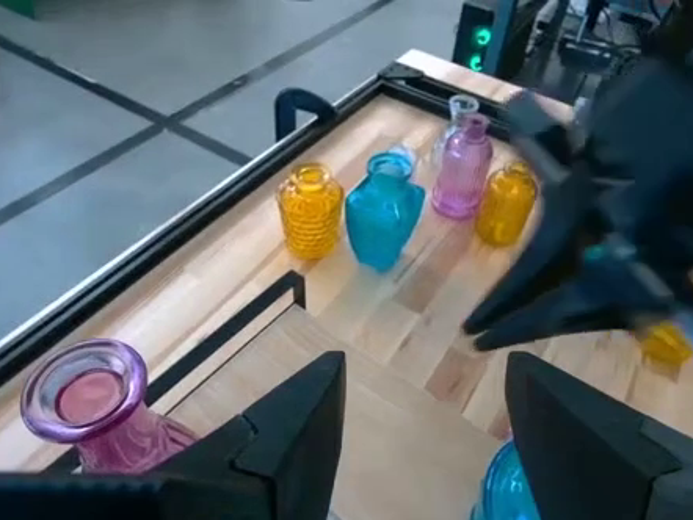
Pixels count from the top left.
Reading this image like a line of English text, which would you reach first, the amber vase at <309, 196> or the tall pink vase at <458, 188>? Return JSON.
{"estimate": "the amber vase"}
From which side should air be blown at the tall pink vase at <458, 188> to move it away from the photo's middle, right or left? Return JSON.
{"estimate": "left"}
